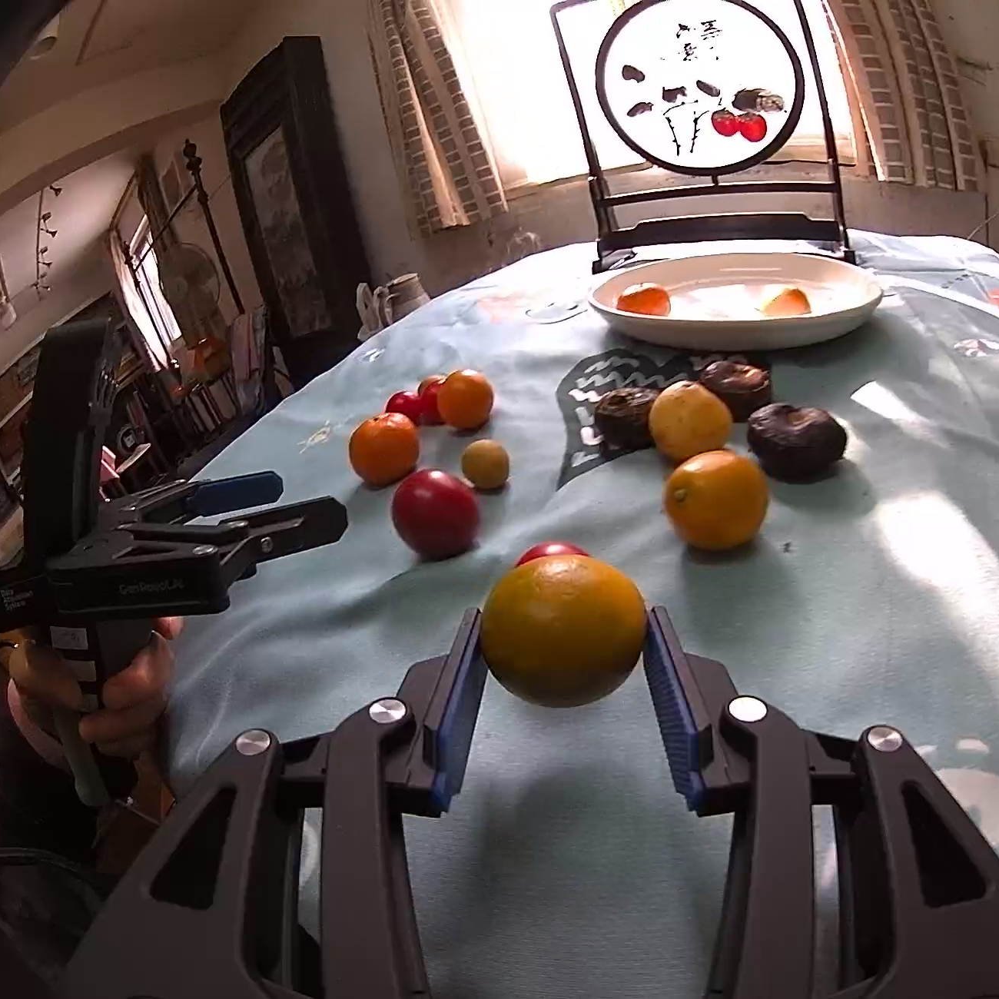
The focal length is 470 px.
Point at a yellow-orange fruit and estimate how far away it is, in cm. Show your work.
Position in the image: (565, 628)
Opposite edges: (489, 592), (634, 666)
Span in pixels = √((634 − 489)² + (666 − 592)²) = 163 px
Physical span ≈ 3.8 cm
Distance from the camera = focal length × physical span ÷ span in pixels = 470 × 3.8 ÷ 163 = 11.0 cm
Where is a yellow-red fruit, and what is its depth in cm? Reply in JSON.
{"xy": [785, 302], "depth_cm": 28.7}
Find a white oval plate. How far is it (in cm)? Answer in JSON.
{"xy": [738, 327], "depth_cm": 26.6}
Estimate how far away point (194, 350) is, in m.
2.146
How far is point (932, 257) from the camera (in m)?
0.445
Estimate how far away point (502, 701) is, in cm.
14.0
